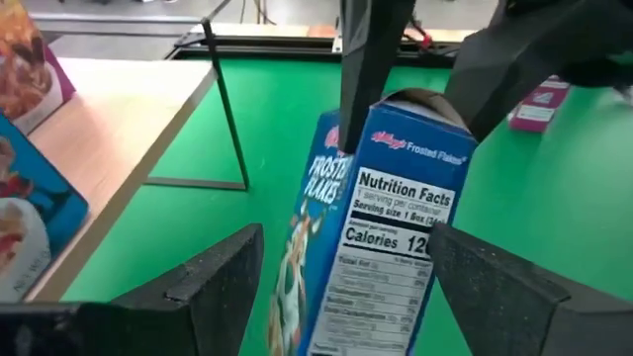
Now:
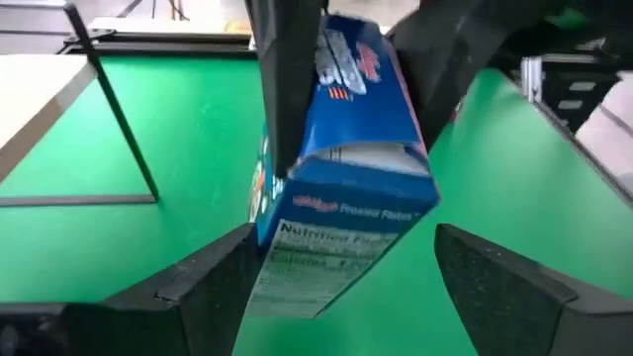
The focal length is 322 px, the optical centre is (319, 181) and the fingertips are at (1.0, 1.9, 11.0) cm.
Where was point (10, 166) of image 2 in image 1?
[161, 153]
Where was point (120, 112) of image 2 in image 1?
[230, 109]
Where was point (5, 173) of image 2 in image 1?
[158, 158]
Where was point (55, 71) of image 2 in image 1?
[189, 75]
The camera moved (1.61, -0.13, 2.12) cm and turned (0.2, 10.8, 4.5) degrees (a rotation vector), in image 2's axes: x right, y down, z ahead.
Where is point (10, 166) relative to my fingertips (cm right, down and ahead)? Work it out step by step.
In image 1: (161, 153)
Lens distortion: small
Without the rotation = (161, 153) rotated by (-0.2, -10.8, -4.5) degrees = (75, 167)
Parallax in x = 75 − 10 = 65 px
Pixels from centre = 75 − 319 = -244 px
Depth = (focal length × move right − pixels from centre × move ahead) ÷ parallax = (322 × 1.61 − (-244) × 2.12) ÷ 65 = (518.42 − (-517.28)) ÷ 65 = 1035.7 ÷ 65 = 15.9 cm
Right of the camera ≈ -15.5 cm
Down from the camera ≈ -0.7 cm
Offset = (right, down, depth) − fingertips = (-15.5, -0.7, 15.9) − (1.0, 1.9, 11.0) = (-16.5, -2.6, 4.9) cm
Would closing now pinch that exact spot? no
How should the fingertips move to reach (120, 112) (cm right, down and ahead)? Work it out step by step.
In image 1: (230, 109)
Lens distortion: small
Without the rotation = (230, 109) rotated by (-0.2, -10.8, -4.5) degrees = (154, 115)
Parallax in x = 154 − 120 = 34 px
Pixels from centre = 154 − 319 = -165 px
Depth = (focal length × move right − pixels from centre × move ahead) ÷ parallax = (322 × 1.61 − (-165) × 2.12) ÷ 34 = (518.42 − (-349.8)) ÷ 34 = 868.22 ÷ 34 = 25.5 cm
Right of the camera ≈ -16.0 cm
Down from the camera ≈ -5.5 cm
Offset = (right, down, depth) − fingertips = (-16.0, -5.5, 25.5) − (1.0, 1.9, 11.0) = (-17.0, -7.4, 14.5) cm
Would closing now pinch that exact spot? no
